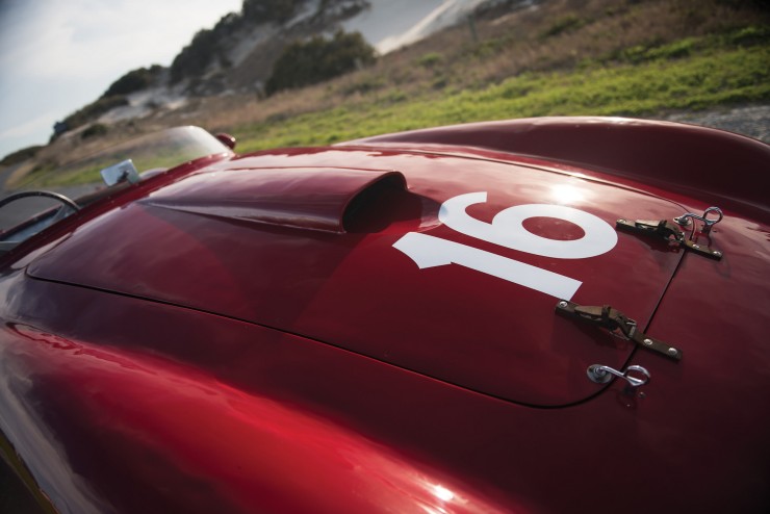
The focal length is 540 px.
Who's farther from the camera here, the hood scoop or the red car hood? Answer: the hood scoop
